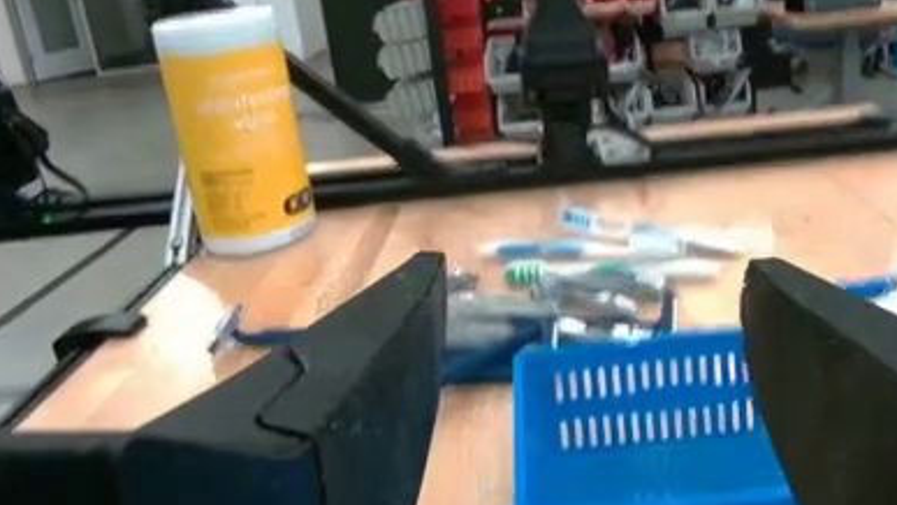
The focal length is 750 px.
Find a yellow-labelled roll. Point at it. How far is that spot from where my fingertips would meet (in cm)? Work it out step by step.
Where the fingertips would meet: pixel (592, 283), depth ~ 10.9 cm
Yellow-labelled roll: pixel (221, 56), depth ~ 62.9 cm
Ahead = object depth - fingertip depth = 62.9 - 10.9 = 52.0 cm
Right of the fingertips ~ -26.0 cm
Down from the fingertips ~ -10.1 cm
Total distance = sqrt(ahead**2 + right**2 + down**2) = sqrt(52.0**2 + (-26.0)**2 + (-10.1)**2) = 59.0 cm
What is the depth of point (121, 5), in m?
5.279
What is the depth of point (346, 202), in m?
0.779
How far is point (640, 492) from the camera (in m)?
0.338
